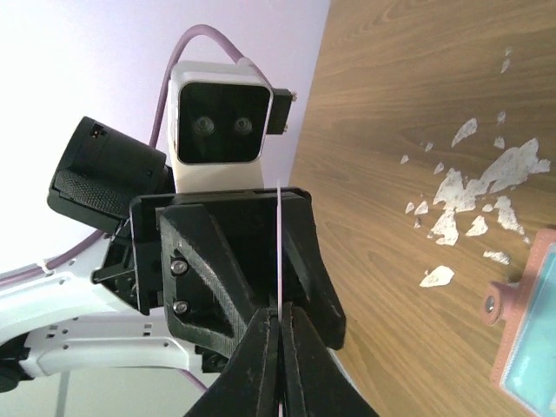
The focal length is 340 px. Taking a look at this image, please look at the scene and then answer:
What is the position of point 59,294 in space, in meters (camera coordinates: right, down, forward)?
(-0.192, 0.074, 0.295)

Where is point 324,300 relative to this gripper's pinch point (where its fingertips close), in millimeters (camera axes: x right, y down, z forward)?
(17, 2, 34)

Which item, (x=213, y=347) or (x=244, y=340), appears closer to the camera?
(x=244, y=340)

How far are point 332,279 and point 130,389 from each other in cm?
63.1

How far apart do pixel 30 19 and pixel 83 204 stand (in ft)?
1.690

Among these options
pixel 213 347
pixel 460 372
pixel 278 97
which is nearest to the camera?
pixel 213 347

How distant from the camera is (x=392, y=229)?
1.120 ft

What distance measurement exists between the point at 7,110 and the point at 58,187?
1.650 ft

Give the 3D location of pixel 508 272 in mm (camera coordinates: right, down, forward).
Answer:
(149, 41, 219)

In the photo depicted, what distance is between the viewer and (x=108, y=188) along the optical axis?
0.218 metres

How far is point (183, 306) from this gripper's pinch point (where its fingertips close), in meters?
0.079

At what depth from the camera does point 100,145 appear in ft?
0.698

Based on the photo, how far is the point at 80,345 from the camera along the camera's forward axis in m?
0.379

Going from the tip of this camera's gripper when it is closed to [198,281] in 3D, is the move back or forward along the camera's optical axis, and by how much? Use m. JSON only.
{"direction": "forward", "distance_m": 0.062}

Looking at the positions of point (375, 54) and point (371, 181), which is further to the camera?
point (375, 54)

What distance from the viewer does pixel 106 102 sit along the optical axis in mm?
605

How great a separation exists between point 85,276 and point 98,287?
0.014 m

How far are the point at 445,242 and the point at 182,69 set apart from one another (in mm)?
234

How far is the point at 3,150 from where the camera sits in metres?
0.584

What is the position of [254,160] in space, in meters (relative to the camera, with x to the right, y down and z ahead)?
(-0.013, -0.026, 0.179)

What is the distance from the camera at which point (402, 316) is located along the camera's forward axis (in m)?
0.307

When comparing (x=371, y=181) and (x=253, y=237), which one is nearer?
(x=253, y=237)

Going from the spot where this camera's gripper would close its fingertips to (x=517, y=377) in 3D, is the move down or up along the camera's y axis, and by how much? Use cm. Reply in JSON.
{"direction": "down", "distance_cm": 6.4}

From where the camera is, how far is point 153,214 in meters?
0.171

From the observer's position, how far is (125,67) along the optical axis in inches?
23.55

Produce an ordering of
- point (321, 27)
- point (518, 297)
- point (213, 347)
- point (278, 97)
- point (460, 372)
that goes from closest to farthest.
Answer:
point (213, 347)
point (278, 97)
point (518, 297)
point (460, 372)
point (321, 27)

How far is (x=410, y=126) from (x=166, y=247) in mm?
280
